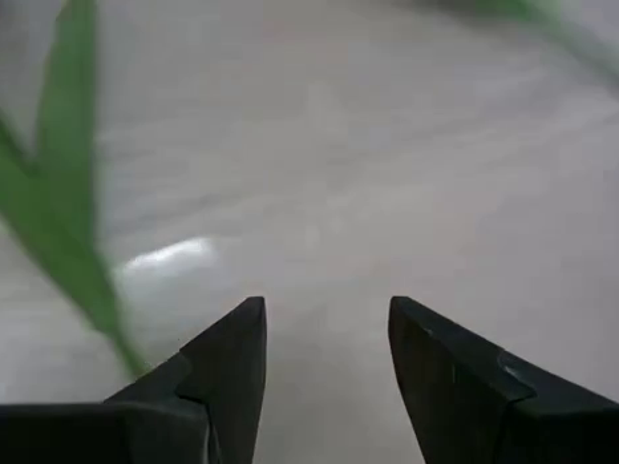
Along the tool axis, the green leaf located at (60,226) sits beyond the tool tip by 0.019 m.
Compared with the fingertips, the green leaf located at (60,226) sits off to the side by 0.075 m to the left.
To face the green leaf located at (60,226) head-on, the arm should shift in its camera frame up.
